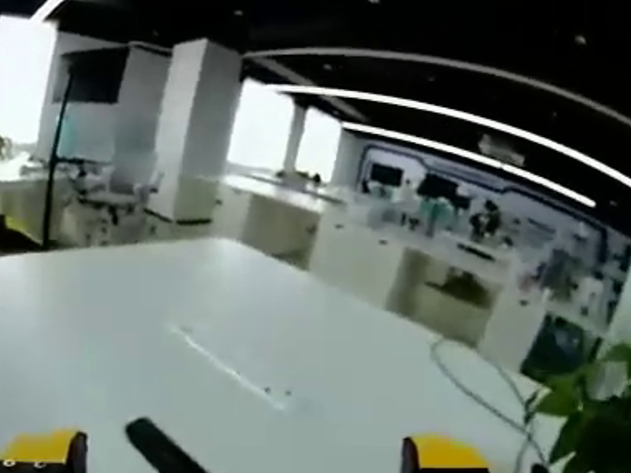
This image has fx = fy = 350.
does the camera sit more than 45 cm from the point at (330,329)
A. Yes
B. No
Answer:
A
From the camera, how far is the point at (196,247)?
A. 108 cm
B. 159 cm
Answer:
A
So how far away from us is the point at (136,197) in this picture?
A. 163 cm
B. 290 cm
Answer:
B
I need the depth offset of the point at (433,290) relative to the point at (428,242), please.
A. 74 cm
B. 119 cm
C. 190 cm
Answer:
A
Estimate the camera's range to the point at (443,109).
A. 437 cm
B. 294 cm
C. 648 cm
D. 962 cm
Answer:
A
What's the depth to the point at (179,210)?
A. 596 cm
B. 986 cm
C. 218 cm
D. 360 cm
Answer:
D
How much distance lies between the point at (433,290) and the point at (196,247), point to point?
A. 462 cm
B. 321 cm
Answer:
B
